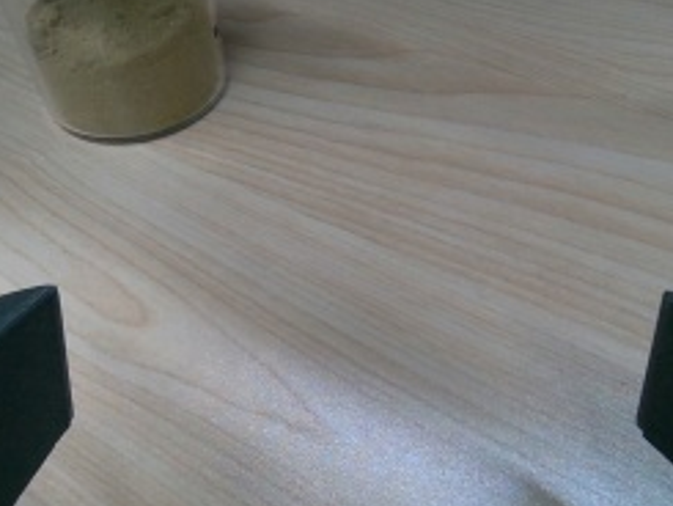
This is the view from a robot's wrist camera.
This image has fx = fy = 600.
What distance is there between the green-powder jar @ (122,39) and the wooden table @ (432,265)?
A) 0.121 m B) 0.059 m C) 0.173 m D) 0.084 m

D

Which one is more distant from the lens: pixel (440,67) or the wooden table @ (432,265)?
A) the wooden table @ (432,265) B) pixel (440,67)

B

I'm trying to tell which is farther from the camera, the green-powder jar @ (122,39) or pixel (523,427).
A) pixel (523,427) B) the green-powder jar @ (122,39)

B

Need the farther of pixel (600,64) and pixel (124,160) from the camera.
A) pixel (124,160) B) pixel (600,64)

B

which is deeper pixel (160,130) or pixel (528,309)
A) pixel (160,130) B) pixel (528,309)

A

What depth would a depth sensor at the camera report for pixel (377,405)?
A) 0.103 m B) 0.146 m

A

